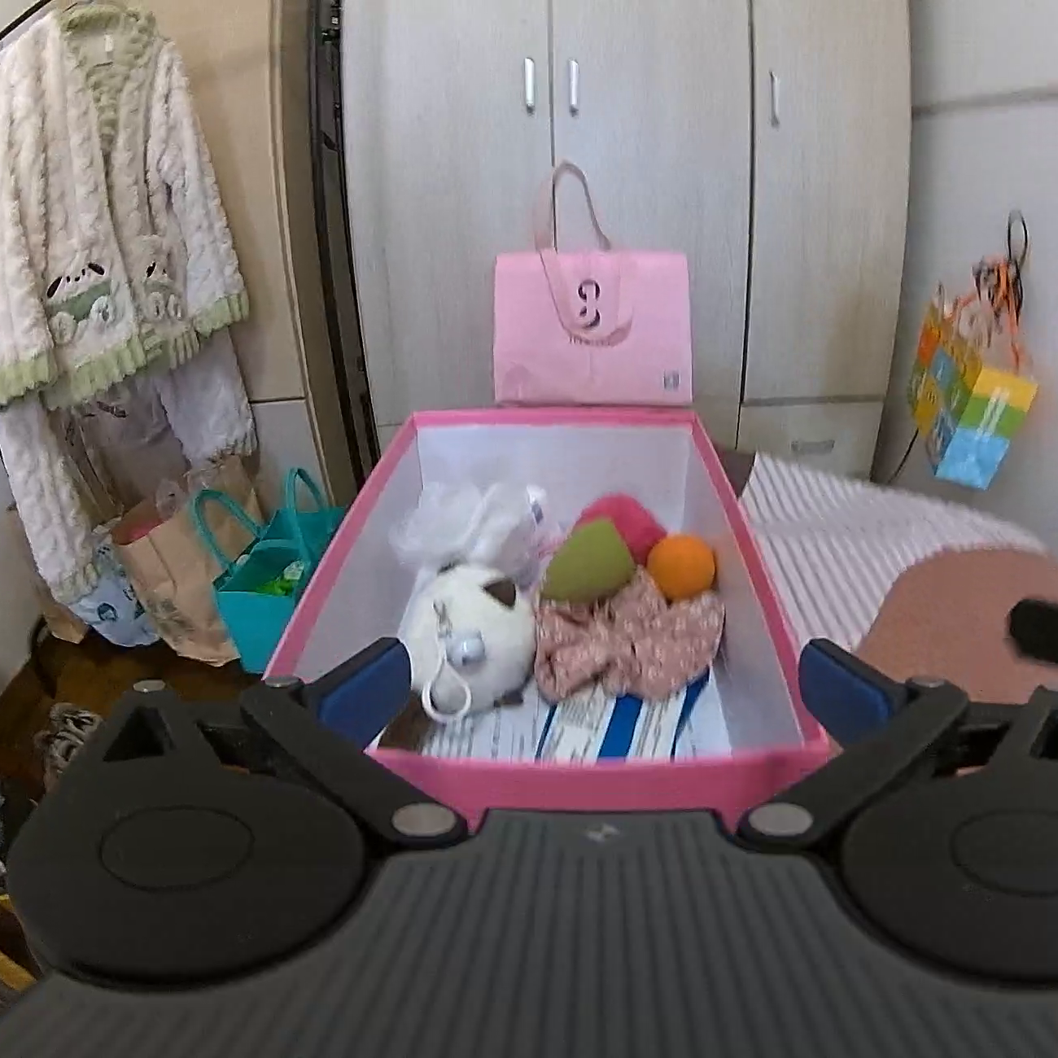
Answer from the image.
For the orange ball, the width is 3.8 centimeters.
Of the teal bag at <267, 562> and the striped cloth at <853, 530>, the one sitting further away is the teal bag.
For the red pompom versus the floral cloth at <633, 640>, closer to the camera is the floral cloth.
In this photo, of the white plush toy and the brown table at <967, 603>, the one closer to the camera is the white plush toy.
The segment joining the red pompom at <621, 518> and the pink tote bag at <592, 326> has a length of 62.8 centimeters.
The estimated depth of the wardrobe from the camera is 90.9 centimeters.
